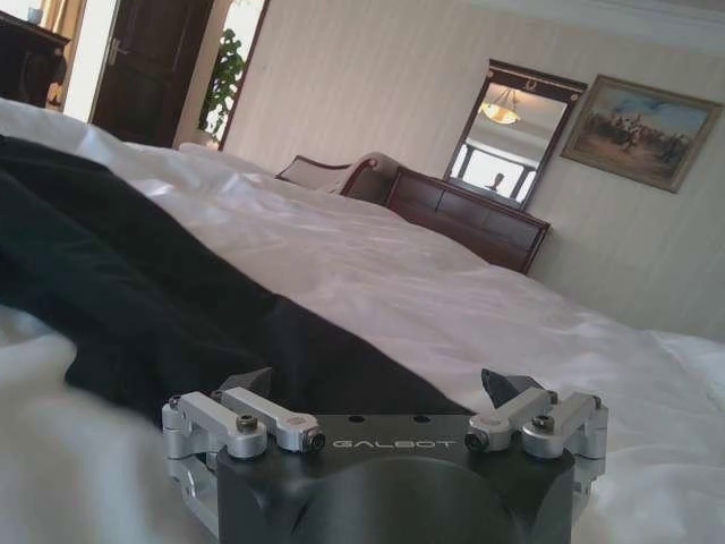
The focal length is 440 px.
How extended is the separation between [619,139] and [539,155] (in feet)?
1.741

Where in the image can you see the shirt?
[124,307]

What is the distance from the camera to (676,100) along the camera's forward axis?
297.1 cm

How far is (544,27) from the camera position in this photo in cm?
329.6

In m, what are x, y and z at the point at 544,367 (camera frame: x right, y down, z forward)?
(0.244, 0.121, 0.575)

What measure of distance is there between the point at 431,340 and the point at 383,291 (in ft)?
0.392

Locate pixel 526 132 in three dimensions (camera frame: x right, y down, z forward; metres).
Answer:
(1.287, -1.090, 3.356)

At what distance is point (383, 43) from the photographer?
3832mm

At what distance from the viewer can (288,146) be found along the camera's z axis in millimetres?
4286

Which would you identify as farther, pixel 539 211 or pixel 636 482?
pixel 539 211

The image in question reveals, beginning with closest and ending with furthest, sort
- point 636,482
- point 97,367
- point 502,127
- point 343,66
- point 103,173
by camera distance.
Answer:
point 97,367 < point 636,482 < point 103,173 < point 502,127 < point 343,66

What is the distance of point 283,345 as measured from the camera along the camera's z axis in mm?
325

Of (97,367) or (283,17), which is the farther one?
(283,17)

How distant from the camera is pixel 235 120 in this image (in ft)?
14.713

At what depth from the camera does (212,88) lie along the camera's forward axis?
516.5 centimetres

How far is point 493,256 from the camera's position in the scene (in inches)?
121.01

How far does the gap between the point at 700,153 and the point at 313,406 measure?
11.965ft

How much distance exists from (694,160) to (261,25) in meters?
3.893
